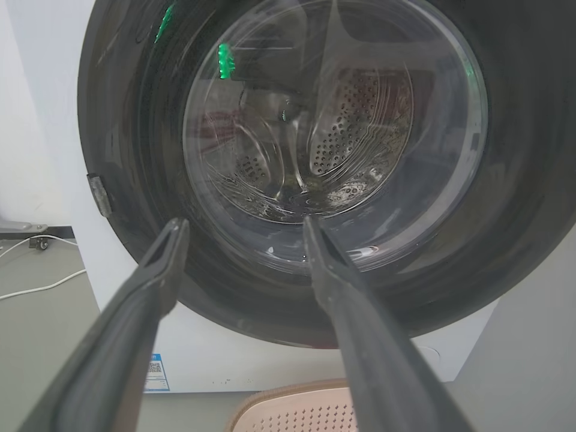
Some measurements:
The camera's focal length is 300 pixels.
The distance from the door located at (531, 179) to the spot at (245, 105) is 31.3 centimetres.
The camera's distance to the door located at (531, 179) comes out to 32.4 centimetres.
The distance from the camera to the spot at (359, 231) exceeds that to the spot at (245, 105) by 8.6 centimetres.
The camera's distance to the spot at (457, 207) comes out to 36.2 centimetres.
In this image, the depth of the spot at (110, 25) is roughly 22.6 centimetres.
In the comparison between the spot at (522, 409) and the spot at (18, 311), the closer to the camera is the spot at (522, 409).
